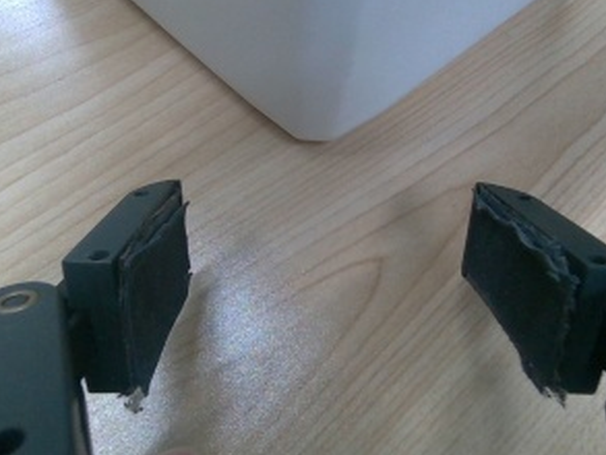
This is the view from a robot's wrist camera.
Operator: Tell me the distance from the camera to the spot at (286,46). Round it.
Robot: 4 inches
Operator: Would you say the spot at (582,48) or the spot at (400,201) is farther from the camera?
Robot: the spot at (582,48)
Operator: Could you work out the distance between the spot at (555,172) and the spot at (400,201)? Round it.
Robot: 2 inches
